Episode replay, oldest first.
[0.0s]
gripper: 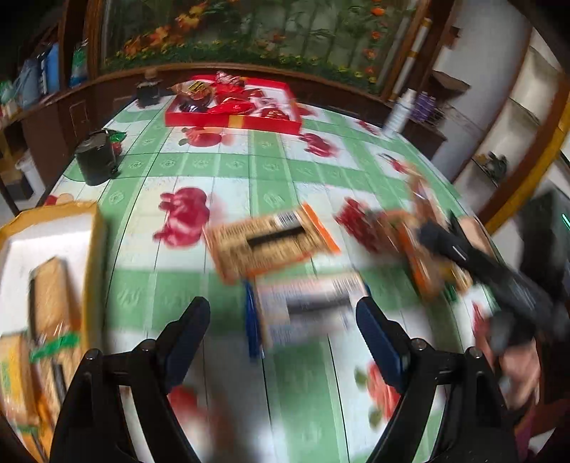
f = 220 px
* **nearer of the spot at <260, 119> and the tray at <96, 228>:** the tray at <96, 228>
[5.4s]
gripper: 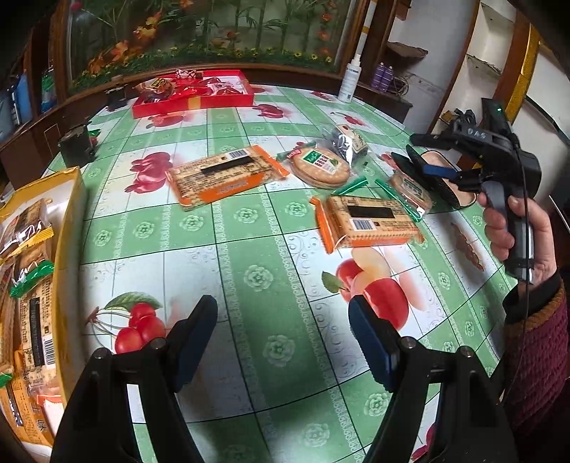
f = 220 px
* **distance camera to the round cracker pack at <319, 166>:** 9.7 in
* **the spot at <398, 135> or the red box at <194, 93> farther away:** the spot at <398, 135>
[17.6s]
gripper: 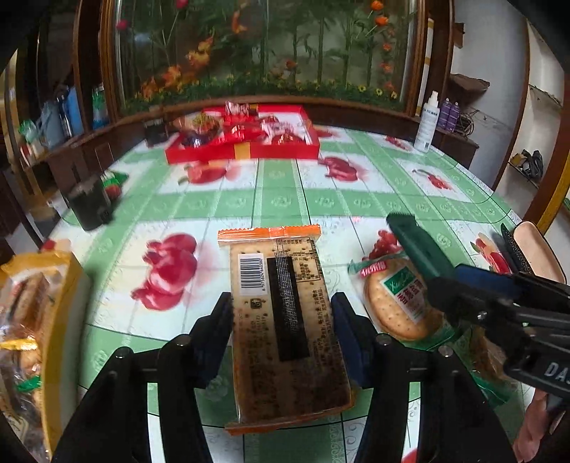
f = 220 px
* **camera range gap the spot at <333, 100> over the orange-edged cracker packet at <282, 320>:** 35.7 in
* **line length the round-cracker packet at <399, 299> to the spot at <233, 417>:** 5.6 in
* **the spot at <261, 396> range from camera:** 3.2 in
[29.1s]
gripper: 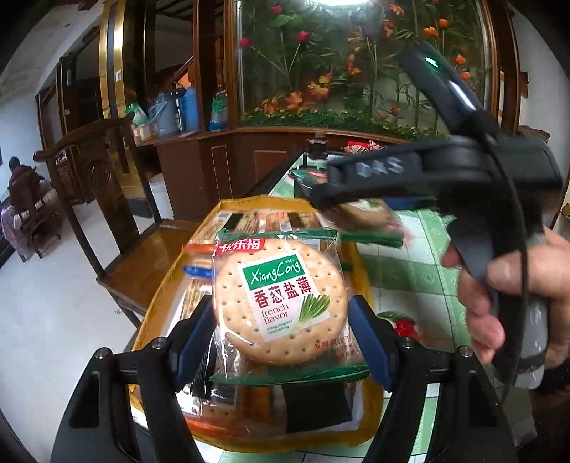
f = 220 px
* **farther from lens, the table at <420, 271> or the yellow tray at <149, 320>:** the table
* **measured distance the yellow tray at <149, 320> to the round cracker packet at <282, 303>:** 5.3 in
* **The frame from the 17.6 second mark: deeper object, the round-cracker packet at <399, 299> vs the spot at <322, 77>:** the spot at <322, 77>
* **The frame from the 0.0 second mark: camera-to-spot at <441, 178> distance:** 17.1 in
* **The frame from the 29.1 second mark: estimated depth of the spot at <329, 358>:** 4.2 in
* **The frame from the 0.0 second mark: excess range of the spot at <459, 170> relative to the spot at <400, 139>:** 16.8 in
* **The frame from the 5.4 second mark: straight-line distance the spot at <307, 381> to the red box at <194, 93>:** 18.9 in
